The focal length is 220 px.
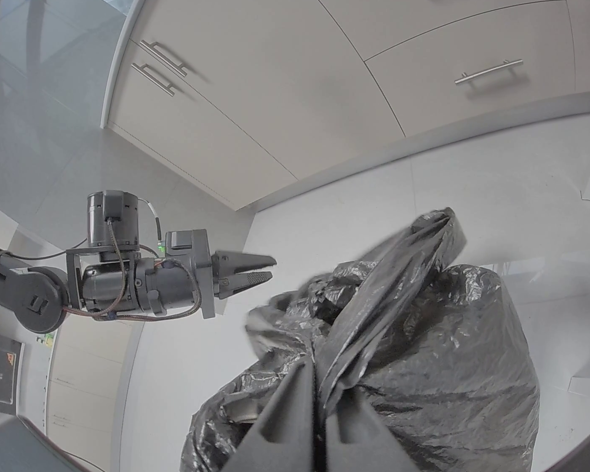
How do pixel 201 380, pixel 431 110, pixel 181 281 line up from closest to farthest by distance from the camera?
pixel 181 281
pixel 431 110
pixel 201 380

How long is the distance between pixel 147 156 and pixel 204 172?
0.824ft

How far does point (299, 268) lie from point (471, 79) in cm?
67.6

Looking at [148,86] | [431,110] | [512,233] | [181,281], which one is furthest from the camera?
[148,86]

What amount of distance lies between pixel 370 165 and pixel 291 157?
10.19 inches

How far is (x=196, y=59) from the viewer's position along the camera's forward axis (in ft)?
1.378

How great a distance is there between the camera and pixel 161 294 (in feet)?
0.648

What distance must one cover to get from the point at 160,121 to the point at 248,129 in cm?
30.8

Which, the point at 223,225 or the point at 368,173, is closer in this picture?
the point at 368,173

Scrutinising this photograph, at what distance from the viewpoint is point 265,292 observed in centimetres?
77.1

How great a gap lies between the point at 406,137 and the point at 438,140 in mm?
122

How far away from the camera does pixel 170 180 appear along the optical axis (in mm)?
821

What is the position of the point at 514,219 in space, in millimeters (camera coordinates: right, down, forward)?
(447, -39, 320)

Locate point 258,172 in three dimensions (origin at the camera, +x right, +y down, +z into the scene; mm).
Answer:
(-128, -222, 753)

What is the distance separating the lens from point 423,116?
426 mm

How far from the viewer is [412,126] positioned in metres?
0.457

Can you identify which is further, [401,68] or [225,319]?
[225,319]

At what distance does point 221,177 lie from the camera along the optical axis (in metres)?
0.820

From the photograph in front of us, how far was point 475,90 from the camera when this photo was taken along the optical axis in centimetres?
32.1

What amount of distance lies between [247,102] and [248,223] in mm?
629

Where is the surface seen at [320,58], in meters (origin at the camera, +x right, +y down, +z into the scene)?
(0.045, -0.369, 0.380)

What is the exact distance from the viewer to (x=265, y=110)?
52.6 centimetres

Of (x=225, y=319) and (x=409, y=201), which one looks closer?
(x=409, y=201)
